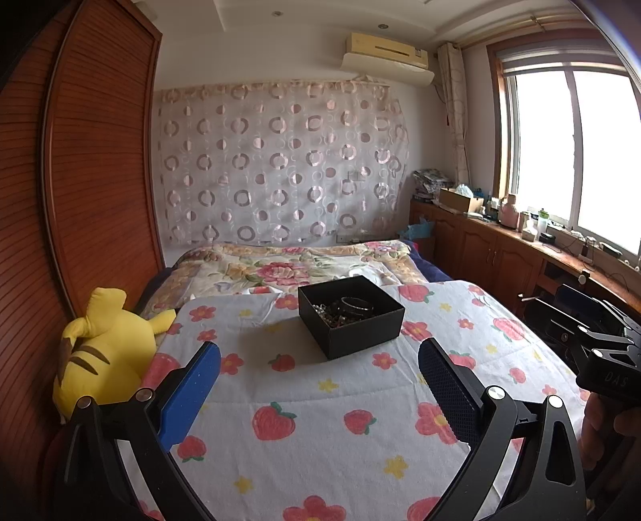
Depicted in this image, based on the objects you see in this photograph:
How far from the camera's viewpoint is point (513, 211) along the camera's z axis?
1301 millimetres

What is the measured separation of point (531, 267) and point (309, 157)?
1872 millimetres

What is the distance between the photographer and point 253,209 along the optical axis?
2060mm

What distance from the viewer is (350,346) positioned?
33.6 centimetres

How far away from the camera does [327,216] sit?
221.3 cm

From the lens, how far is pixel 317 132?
1881mm

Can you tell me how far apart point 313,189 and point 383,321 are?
193.3cm

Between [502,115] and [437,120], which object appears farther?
[437,120]

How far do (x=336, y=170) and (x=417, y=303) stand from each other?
73.03 inches

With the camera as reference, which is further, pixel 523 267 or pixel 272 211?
pixel 272 211

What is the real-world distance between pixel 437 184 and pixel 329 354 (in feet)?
7.174

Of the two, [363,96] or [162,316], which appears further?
[363,96]

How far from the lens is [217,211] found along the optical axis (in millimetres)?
2002

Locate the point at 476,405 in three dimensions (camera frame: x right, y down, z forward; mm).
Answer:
(49, 42, 58)

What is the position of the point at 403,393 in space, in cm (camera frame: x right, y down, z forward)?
(10.6, 15.3, 27.2)

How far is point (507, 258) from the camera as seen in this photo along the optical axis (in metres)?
1.212

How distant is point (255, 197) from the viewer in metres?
2.023

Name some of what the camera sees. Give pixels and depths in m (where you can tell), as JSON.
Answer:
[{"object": "floral quilt", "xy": [289, 269], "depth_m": 1.273}, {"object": "wooden wardrobe", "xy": [88, 180]}, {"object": "black open box", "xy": [353, 321]}, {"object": "flowered white sheet", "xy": [321, 421], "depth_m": 0.241}, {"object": "yellow plush toy", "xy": [104, 353]}]
